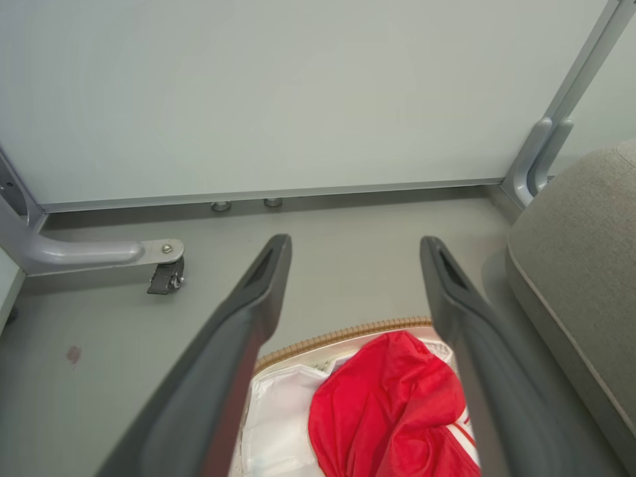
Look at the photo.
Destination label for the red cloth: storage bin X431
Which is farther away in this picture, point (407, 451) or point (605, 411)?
point (605, 411)
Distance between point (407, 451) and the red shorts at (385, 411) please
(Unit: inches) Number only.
2.8
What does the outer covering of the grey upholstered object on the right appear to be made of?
Woven fabric
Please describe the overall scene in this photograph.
The view looks down past two dark gripper fingers towards a grey floor, with a round-rimmed container holding red and white cloth at the bottom. Large white panels in metal frames stand across the background, with a wheeled foot visible on the left. Part of a grey upholstered object appears on the right.
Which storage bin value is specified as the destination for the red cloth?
X431
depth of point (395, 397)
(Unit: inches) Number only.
13.5
